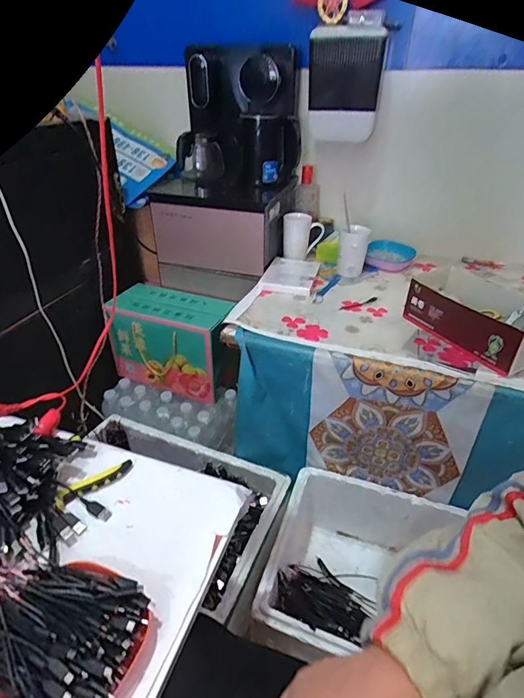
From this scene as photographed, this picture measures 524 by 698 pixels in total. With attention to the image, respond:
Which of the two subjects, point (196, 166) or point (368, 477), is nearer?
point (368, 477)

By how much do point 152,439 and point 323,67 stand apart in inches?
38.16

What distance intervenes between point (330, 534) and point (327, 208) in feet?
2.839

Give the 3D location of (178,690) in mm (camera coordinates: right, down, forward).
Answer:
(-87, 355, 429)

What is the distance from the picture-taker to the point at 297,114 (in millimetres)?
1035

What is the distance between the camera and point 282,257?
113.1 centimetres

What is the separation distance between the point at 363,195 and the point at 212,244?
19.15 inches

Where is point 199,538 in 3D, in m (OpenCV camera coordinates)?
(-0.075, 0.229, 0.498)

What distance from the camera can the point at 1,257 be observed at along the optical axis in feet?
2.486

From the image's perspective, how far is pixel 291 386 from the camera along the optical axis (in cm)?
86.4

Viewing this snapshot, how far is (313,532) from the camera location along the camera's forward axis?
101.9cm

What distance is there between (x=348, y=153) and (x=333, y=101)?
0.124 metres

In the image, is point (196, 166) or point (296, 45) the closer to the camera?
point (296, 45)

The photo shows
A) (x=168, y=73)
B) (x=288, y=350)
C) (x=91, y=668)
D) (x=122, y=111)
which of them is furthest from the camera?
(x=122, y=111)

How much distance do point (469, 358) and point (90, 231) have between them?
0.870 m

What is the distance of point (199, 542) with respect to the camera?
494 mm

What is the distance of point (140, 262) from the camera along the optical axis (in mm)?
1194

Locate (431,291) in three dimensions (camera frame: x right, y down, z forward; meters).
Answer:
(0.327, -0.110, 0.798)

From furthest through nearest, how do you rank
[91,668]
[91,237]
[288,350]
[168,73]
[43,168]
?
[168,73] → [91,237] → [43,168] → [288,350] → [91,668]

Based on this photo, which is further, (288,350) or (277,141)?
(277,141)

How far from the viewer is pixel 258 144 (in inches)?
40.92

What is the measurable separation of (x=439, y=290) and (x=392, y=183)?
458mm

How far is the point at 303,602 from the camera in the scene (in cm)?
78.5
